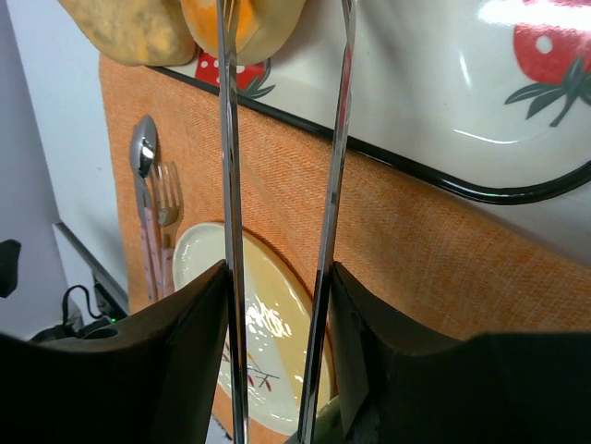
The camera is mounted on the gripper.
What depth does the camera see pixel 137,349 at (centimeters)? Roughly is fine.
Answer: 6
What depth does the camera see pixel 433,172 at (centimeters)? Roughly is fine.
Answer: 17
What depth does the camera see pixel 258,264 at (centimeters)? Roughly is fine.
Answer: 29
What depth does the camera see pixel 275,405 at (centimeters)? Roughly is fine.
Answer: 34
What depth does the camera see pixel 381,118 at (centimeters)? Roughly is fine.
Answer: 19
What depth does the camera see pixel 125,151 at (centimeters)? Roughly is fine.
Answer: 39
